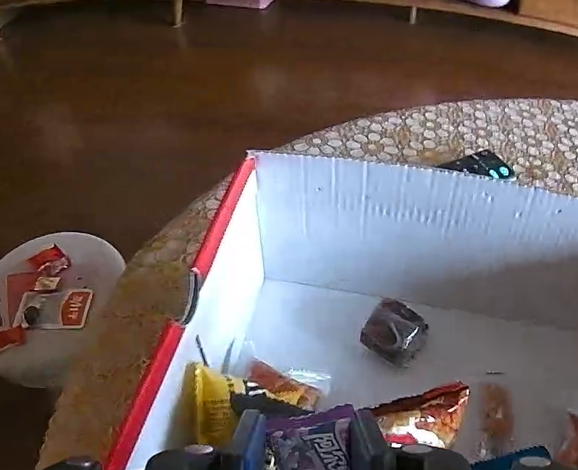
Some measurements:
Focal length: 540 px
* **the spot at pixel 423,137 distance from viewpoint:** 47 centimeters
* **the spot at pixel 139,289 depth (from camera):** 36 centimeters
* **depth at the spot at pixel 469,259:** 31 centimeters
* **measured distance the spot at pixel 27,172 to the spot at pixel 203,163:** 49 centimeters
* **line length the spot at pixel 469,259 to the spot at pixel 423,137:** 20 centimeters
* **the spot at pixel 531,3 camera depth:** 138 centimeters
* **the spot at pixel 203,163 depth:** 129 centimeters
